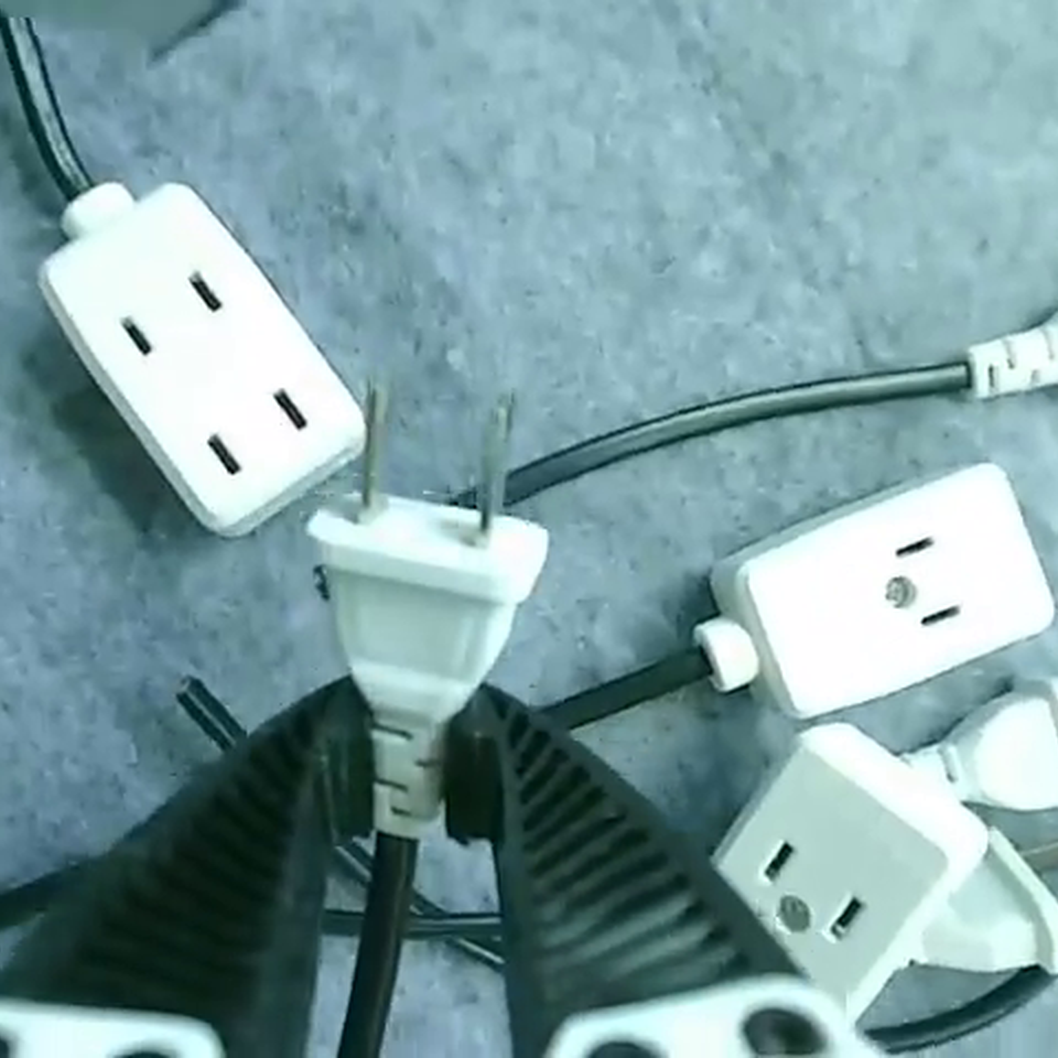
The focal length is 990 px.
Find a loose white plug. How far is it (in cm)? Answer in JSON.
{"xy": [1030, 750], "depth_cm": 17.6}
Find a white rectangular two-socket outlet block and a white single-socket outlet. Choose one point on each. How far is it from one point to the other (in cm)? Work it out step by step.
White rectangular two-socket outlet block: at (195, 353), depth ≈ 15.3 cm
White single-socket outlet: at (878, 585), depth ≈ 16.4 cm
Gap in the image plane ≈ 11.5 cm
Depth gap = 16.4 - 15.3 = 1.1 cm
Straight-line distance = sqrt(gap in the image plane^2 + depth gap^2) = sqrt(11.5^2 + 1.1^2) = 11.6 cm
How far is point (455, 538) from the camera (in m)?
0.12
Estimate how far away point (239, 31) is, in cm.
17.5
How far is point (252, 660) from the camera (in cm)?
16.9
